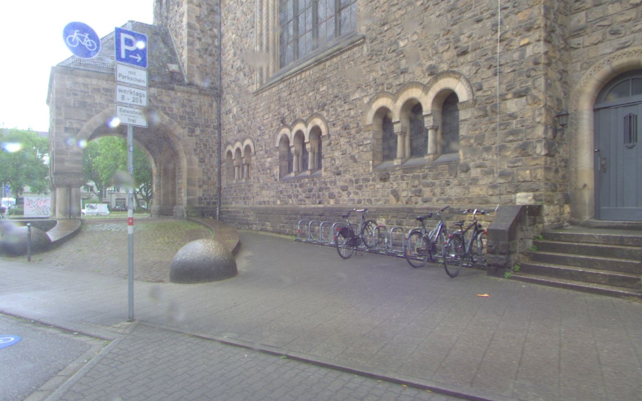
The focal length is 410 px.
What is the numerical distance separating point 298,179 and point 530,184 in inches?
328

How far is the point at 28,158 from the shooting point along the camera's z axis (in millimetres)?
78797

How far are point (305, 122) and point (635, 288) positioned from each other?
34.6ft

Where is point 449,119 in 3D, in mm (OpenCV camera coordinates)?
(3113, -1890, 9865)

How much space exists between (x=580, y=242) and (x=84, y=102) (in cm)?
1837

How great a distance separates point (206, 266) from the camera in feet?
24.3

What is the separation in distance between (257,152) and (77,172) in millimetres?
7642

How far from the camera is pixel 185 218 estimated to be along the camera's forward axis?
19.6 metres

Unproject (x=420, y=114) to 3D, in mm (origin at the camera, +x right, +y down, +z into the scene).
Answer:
(2605, -2164, 10690)

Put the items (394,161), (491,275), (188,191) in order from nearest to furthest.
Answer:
(491,275), (394,161), (188,191)

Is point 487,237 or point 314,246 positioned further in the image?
point 314,246

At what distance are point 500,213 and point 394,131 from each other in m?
4.73

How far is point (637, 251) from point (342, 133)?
811 cm

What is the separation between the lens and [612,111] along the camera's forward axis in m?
7.89

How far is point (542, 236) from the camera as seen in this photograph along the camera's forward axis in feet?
24.6

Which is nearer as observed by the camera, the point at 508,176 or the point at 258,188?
the point at 508,176

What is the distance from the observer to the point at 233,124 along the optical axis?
63.7 feet

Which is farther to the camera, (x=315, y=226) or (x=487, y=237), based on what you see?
(x=315, y=226)

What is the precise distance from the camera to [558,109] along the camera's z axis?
7.90 meters

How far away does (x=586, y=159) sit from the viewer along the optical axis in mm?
8052

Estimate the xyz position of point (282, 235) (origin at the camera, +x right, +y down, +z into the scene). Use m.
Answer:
(-1.47, 1.25, 15.19)

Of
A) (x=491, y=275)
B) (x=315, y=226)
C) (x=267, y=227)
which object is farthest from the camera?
(x=267, y=227)

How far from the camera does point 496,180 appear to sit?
27.6 ft
